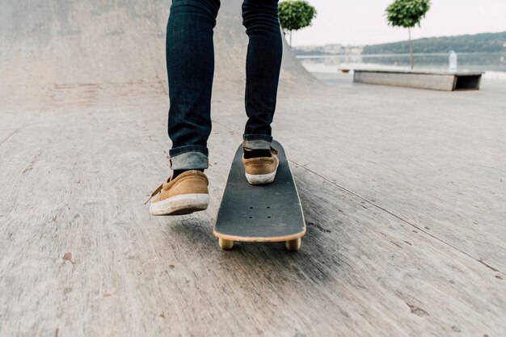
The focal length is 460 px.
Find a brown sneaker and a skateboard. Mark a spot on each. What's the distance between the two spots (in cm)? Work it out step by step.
Brown sneaker: at (181, 195), depth ~ 110.7 cm
Skateboard: at (260, 208), depth ~ 118.7 cm
Offset across the image ~ 19.8 cm
Depth offset = 118.7 - 110.7 = 8.0 cm
Distance = sqrt(offset across the image**2 + depth offset**2) = sqrt(19.8**2 + 8.0**2) = 21.4 cm
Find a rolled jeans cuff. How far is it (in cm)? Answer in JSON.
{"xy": [189, 157], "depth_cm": 116.2}
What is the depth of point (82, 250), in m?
1.119
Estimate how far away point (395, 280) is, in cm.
99.3
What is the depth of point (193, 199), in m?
1.108
